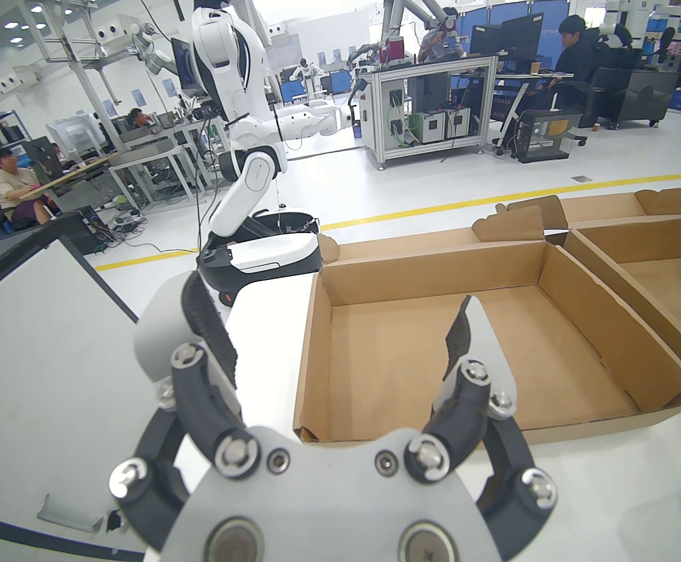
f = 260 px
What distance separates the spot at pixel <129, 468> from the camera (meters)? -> approx. 0.06 m
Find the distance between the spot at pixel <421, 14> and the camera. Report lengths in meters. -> approx. 2.41 m
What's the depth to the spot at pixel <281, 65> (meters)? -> approx. 4.54 m
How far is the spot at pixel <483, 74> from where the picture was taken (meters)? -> approx. 2.41 m
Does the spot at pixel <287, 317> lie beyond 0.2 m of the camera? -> yep
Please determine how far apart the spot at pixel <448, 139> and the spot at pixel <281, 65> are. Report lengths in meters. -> approx. 3.69 m
